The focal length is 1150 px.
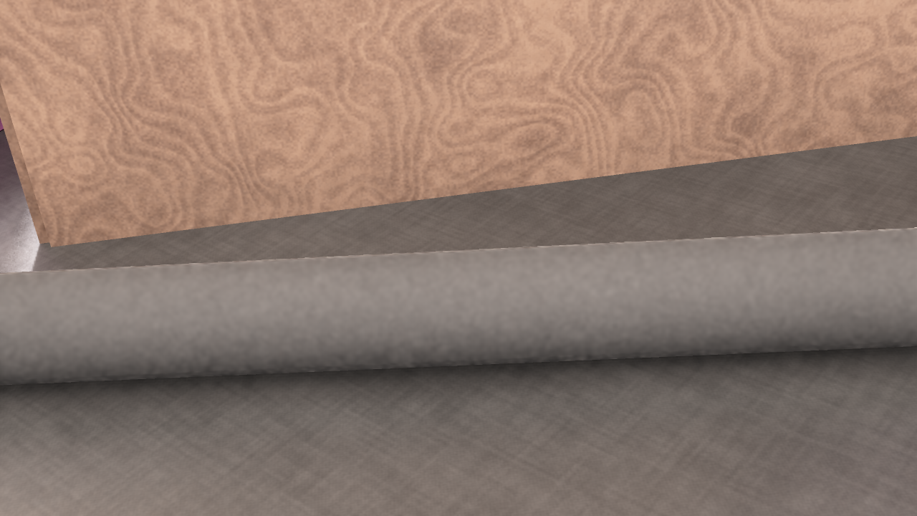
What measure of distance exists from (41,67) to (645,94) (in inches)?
6.15

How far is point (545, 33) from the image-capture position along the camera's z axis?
0.298 metres

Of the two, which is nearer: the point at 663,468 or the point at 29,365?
the point at 663,468

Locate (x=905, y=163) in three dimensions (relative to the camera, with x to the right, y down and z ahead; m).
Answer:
(0.123, -0.026, 0.315)

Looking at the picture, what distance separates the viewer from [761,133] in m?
0.322

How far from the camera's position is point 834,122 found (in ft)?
1.059

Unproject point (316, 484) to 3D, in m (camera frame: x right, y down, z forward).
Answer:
(-0.028, 0.044, 0.224)

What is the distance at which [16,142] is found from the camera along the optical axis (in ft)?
0.980

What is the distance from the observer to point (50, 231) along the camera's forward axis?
310 millimetres

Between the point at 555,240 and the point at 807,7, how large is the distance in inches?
3.61

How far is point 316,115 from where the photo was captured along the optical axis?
30.2 cm

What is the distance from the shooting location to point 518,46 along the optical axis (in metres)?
0.299

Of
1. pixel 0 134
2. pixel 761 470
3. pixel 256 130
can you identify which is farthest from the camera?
pixel 0 134

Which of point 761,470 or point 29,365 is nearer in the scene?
point 761,470

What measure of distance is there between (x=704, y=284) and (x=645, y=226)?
2.58 inches

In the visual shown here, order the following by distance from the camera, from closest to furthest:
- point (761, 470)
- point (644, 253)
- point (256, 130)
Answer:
point (761, 470)
point (644, 253)
point (256, 130)

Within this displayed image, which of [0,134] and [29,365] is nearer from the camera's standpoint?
[29,365]

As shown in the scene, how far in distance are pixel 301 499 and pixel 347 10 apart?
12.8 cm

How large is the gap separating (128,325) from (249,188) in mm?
78

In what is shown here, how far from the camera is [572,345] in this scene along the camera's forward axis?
9.40 inches

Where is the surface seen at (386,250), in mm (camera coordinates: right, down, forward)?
(-19, -2, 297)

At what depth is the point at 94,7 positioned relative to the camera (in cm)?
28.0
